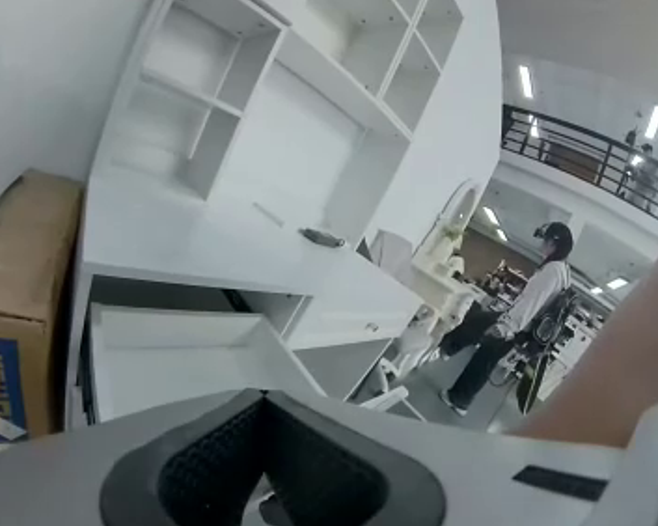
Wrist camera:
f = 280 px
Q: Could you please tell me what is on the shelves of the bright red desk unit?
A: The desk unit is actually white rather than red, and its shelves look empty.
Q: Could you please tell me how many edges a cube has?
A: A cube has 12 edges.
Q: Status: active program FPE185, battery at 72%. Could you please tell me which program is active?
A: The active program is FPE185.
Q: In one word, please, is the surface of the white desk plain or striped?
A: Plain
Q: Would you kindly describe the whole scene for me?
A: This is an indoor space with white furniture, including a desk with shelves above it and a drawer pulled out, and a cardboard box to the left. Part of a dark gripper appears at the bottom, and a bare arm reaches in from the right. In the background, a person wearing dark headgear and a backpack-like pack stands below an upper level with a railing.
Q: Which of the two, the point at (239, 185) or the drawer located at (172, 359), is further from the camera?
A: The point at (239, 185).
